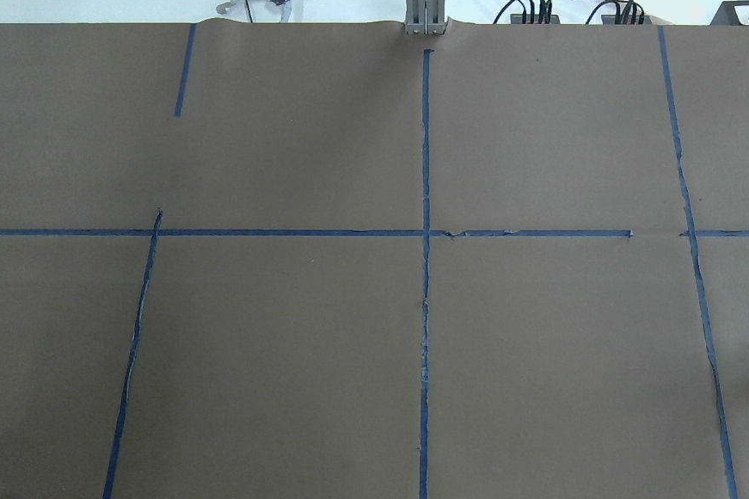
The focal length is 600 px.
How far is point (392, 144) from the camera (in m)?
0.954
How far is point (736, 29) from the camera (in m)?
1.043
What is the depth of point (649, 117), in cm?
97.6
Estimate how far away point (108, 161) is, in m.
0.935
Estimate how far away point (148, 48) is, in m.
1.021
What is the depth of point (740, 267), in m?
0.884
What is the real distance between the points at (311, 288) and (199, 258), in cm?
17.7
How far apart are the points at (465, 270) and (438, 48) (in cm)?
41.4
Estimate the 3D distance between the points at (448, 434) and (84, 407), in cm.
48.8
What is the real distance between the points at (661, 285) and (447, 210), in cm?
33.6
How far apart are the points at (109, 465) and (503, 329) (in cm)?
55.2
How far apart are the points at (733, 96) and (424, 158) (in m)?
0.523
